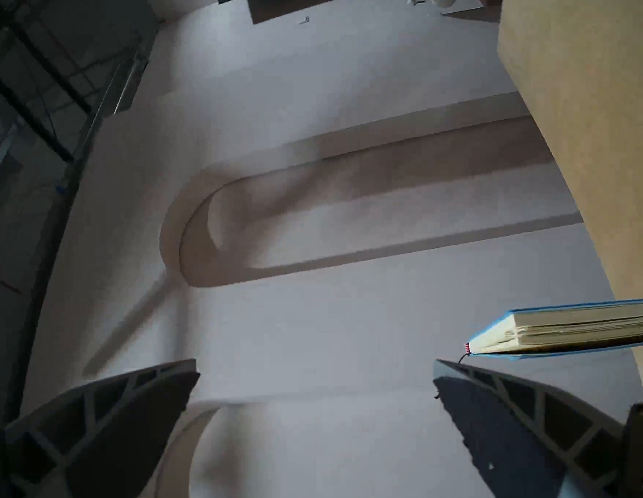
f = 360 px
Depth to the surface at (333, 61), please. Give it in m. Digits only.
2.17

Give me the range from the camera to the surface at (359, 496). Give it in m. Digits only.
1.21

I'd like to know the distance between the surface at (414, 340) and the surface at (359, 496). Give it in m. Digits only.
0.62

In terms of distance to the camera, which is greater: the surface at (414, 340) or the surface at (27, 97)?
surface at (27, 97)

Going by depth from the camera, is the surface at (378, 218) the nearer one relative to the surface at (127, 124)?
Yes

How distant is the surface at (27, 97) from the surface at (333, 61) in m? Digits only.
3.94

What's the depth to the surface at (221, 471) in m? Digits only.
1.38

